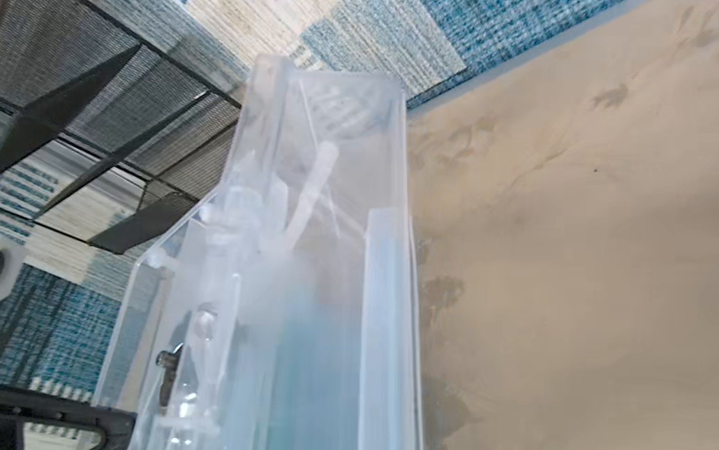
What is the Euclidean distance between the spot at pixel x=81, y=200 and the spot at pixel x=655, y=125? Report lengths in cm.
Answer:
Roughly 84.9 cm in a straight line.
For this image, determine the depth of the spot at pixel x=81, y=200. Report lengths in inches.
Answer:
The spot at pixel x=81, y=200 sits about 33.4 in away.
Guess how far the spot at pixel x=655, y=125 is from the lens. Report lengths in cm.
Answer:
26.7 cm from the camera.
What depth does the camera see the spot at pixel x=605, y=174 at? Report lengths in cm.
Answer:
The spot at pixel x=605, y=174 sits about 27.6 cm away.
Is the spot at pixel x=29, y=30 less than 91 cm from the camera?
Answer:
Yes
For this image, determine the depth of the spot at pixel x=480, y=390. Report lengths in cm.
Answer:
26.9 cm from the camera.
